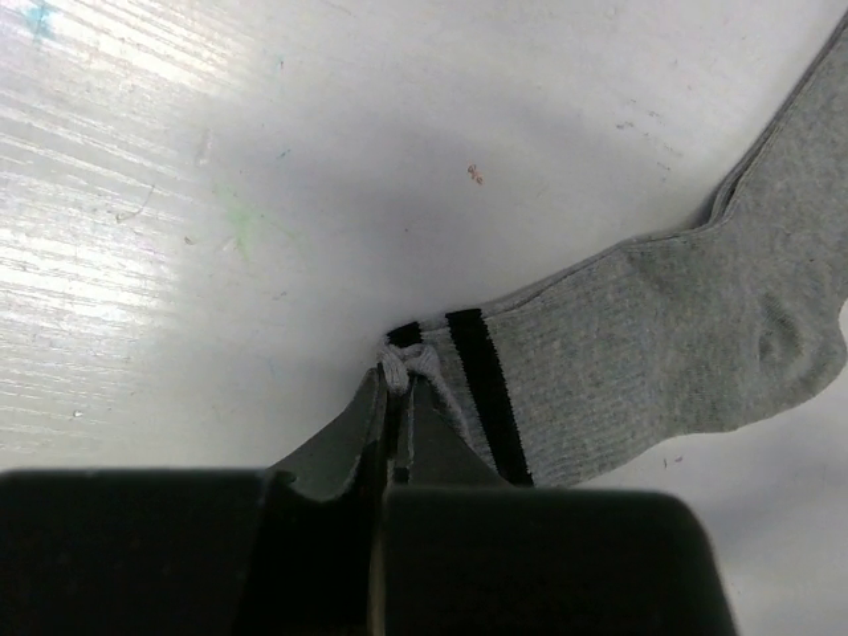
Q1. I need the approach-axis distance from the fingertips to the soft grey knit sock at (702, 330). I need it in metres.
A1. roughly 0.035 m

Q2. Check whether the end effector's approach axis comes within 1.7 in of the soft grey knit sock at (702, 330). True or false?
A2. false

